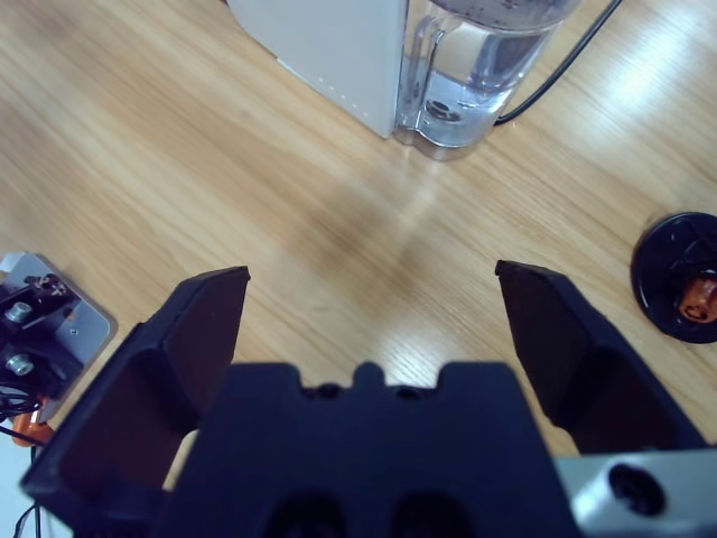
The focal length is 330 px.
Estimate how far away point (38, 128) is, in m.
0.300
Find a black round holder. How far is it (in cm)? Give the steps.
Position in the image: (676, 252)
Edges: (674, 215), (674, 336)
Apparent size = 336 − 215 = 121 px
Real size ≈ 10.1 cm
Depth = focal length × real size ÷ apparent size = 330 × 10.1 ÷ 121 = 27.5 cm
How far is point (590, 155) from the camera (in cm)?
28.8
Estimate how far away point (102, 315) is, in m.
0.281
